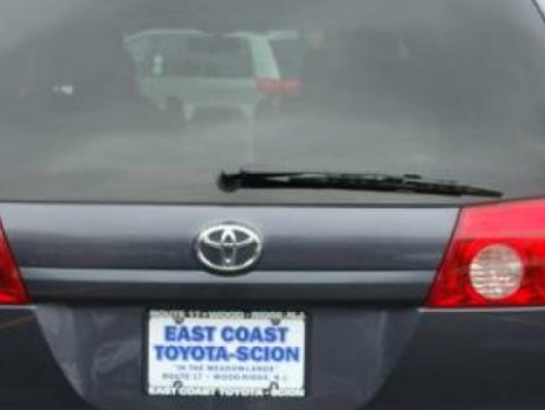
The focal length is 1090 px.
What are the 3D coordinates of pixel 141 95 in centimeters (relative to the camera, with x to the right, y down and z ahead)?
(-28, -23, 236)

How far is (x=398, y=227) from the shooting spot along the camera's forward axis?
2219 millimetres

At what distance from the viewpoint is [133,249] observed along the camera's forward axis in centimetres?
216

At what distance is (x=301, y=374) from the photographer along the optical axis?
2216mm

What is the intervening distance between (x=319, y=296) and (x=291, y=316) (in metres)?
0.07

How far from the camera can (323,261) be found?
2179 millimetres

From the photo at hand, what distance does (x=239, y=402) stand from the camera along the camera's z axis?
87.0 inches

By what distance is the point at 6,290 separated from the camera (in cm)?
218

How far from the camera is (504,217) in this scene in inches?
89.3

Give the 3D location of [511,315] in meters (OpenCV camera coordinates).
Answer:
(0.49, 0.23, 2.25)

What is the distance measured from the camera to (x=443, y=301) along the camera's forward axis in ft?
7.30

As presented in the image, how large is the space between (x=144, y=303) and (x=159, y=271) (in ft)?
0.24

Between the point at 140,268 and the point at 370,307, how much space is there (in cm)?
47

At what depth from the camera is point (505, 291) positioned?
2.25 metres

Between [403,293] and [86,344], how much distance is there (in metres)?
0.65

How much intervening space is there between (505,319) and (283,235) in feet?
1.61

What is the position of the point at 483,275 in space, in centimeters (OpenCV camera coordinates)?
(43, 14, 224)

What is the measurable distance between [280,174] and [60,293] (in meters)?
0.51
